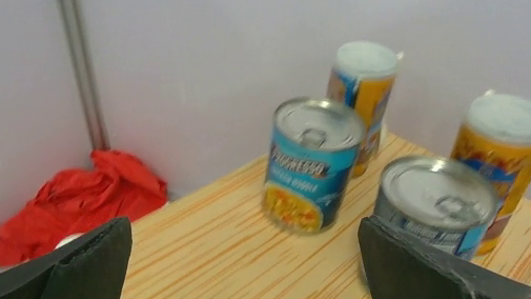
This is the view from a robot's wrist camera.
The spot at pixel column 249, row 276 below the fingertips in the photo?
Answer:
Yes.
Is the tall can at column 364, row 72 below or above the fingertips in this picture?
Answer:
In the picture, the tall can at column 364, row 72 is above the fingertips.
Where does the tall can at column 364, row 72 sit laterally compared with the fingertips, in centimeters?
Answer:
11.3 centimeters to the right, more or less.
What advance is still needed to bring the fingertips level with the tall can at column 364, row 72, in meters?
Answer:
About 0.251 meters, forward only.
